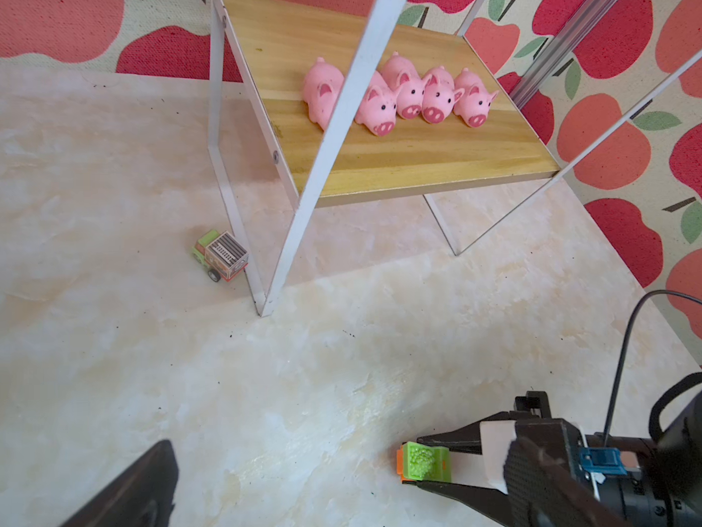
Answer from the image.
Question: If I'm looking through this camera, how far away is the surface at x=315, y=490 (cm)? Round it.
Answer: 28 centimeters

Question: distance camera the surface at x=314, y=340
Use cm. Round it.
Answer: 33 centimeters

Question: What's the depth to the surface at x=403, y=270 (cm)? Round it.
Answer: 42 centimeters

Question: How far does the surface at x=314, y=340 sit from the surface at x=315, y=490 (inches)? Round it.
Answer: 5 inches

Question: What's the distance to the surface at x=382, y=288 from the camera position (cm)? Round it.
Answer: 40 centimeters

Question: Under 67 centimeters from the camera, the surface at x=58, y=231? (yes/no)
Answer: yes

